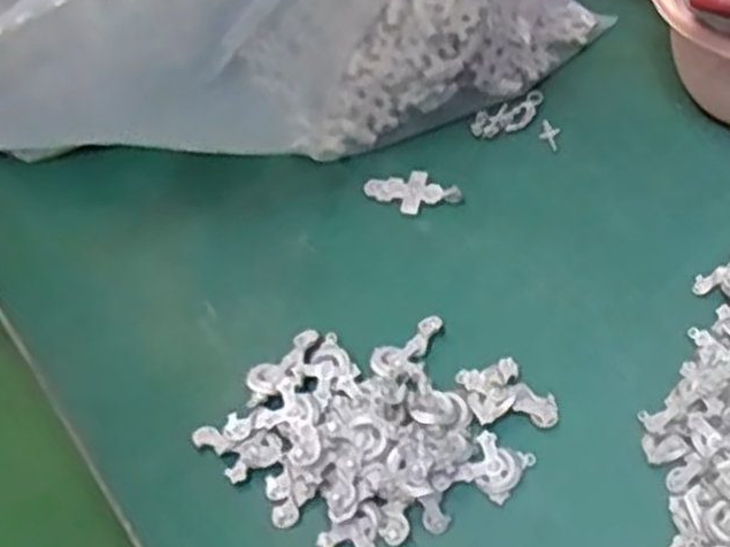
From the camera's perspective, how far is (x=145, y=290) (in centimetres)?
54.5

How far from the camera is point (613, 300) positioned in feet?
1.548

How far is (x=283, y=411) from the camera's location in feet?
1.509

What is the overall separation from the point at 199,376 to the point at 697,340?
25.9 cm

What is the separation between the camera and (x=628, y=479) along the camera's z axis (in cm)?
40.7

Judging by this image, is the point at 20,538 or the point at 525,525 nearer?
the point at 525,525

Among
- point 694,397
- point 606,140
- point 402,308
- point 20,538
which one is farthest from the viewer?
point 20,538

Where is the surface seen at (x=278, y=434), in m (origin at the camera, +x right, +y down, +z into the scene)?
(-0.040, 0.079, 0.457)

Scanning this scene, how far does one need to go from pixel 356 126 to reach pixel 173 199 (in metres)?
0.117

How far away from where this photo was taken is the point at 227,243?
1.796 feet

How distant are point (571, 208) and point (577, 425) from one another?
0.463ft

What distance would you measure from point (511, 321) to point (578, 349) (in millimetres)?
40

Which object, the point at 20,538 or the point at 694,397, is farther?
the point at 20,538

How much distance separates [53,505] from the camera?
1.283 m

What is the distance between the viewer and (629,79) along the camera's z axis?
56.3 centimetres

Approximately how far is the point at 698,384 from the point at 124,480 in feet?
0.932

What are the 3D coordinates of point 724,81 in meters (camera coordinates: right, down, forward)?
(0.199, -0.108, 0.476)

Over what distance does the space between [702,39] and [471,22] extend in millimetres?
144

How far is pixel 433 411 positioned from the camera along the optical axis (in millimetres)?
430

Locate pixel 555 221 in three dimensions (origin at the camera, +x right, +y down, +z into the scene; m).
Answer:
(0.110, -0.031, 0.510)

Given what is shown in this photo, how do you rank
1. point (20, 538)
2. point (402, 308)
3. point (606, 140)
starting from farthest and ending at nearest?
point (20, 538)
point (606, 140)
point (402, 308)

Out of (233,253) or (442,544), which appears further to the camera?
(233,253)

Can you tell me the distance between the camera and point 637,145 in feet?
1.740
